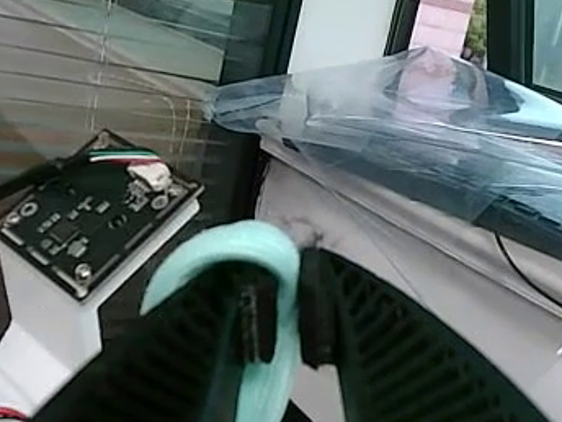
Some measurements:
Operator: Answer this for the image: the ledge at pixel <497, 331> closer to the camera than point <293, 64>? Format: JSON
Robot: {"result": true}
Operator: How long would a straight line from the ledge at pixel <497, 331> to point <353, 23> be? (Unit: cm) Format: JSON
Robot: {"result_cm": 38.8}
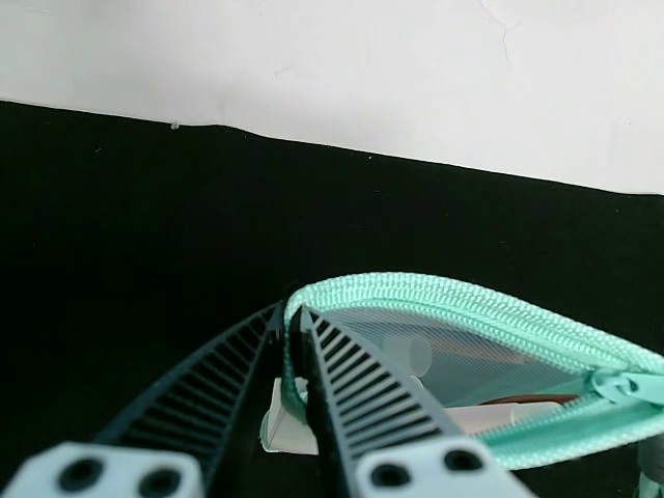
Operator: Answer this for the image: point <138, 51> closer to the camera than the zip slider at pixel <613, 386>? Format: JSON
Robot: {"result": false}
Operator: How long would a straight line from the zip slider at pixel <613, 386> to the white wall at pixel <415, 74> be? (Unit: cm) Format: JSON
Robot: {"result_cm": 19.2}
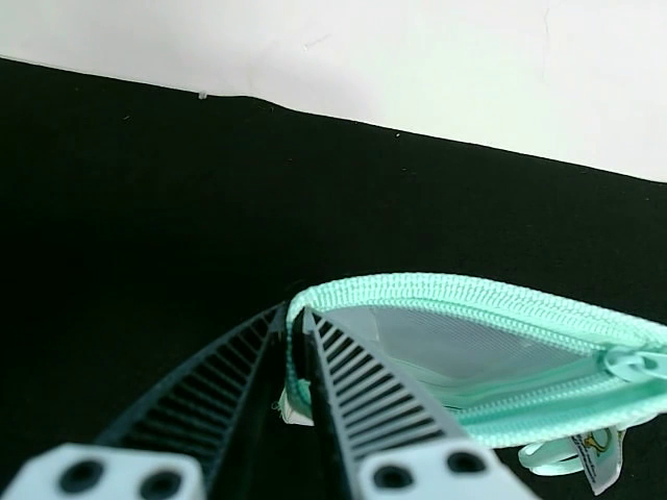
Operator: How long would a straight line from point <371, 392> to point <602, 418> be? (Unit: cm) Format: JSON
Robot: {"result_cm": 9.0}
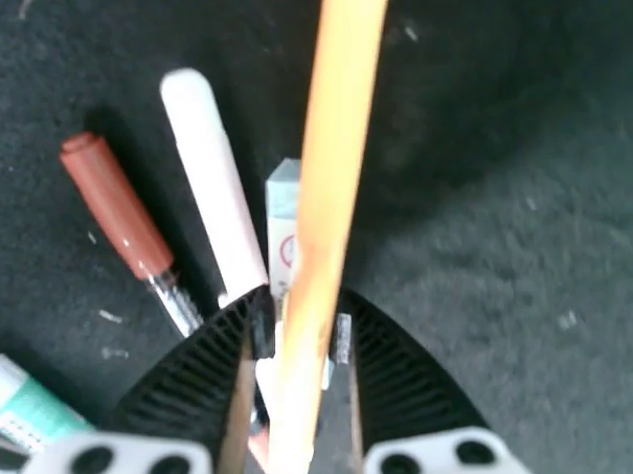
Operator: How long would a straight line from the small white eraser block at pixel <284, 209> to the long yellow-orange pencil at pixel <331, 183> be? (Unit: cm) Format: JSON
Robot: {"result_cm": 1.8}
